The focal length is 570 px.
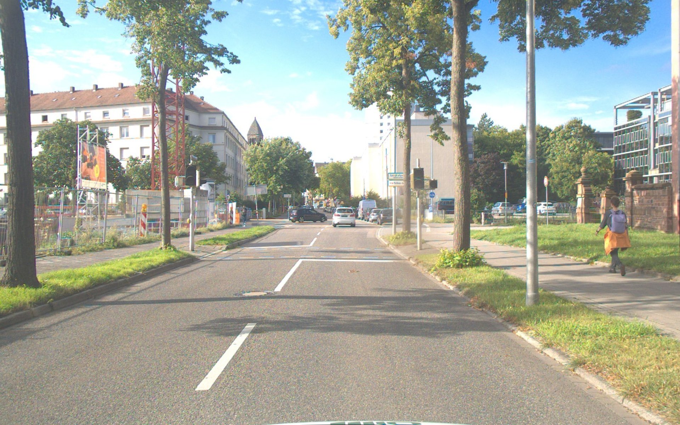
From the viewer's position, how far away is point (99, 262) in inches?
648

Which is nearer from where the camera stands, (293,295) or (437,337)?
(437,337)

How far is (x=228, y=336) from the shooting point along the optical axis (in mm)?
7172

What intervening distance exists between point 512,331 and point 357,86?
21.4 meters

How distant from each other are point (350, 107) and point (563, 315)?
2121 centimetres

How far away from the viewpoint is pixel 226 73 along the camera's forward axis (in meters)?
15.1

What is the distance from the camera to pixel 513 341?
711 centimetres

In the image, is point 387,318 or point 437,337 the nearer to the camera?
point 437,337

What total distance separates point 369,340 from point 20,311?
544 cm

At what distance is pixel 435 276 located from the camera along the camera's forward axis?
44.9 ft

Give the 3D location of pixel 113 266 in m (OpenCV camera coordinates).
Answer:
(-5.88, 1.38, 14.49)

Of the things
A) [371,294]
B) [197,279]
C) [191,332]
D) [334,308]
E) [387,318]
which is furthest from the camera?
[197,279]

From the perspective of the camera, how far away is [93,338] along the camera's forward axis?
734cm

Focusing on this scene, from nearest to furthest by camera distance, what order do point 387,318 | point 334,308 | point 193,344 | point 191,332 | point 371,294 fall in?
point 193,344, point 191,332, point 387,318, point 334,308, point 371,294

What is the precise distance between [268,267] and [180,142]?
39.6 m

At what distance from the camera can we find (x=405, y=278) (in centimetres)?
1369

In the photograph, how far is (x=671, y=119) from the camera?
26.0 m

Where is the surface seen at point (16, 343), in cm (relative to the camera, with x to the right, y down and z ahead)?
(-407, 158, 707)

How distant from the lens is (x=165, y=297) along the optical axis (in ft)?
35.3

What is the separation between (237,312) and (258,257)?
11.4m

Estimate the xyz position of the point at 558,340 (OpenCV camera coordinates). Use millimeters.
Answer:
(2434, 1437, 6541)

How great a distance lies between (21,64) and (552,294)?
977 cm

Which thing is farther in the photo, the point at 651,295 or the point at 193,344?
the point at 651,295
